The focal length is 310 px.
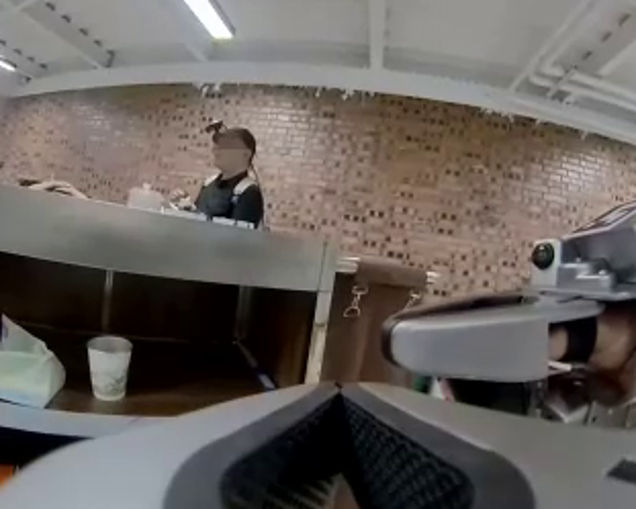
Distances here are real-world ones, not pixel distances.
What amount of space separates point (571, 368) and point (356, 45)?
2.825 metres

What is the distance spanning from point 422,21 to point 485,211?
58.97 inches

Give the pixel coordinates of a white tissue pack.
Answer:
(13, 368)

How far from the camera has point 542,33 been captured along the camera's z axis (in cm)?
155.1

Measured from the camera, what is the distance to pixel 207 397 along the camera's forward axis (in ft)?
1.637

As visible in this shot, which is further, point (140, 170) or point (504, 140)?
point (140, 170)

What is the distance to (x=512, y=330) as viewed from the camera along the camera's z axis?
0.121m

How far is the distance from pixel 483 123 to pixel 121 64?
11.764 ft

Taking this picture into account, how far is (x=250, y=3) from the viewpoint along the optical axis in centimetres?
188.6

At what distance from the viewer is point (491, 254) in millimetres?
2180

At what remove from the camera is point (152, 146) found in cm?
252.8

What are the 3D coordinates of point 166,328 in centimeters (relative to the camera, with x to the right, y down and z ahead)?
(-38.6, 19.2, 73.7)

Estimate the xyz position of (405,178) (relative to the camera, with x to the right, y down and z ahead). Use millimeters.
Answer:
(680, -581, 2287)

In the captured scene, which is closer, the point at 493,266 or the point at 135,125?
the point at 493,266

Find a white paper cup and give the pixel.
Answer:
(109, 368)

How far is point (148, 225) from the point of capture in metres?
0.343

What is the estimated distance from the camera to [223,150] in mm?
1373

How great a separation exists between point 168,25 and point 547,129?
3.396 m

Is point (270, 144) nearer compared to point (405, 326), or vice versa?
point (405, 326)
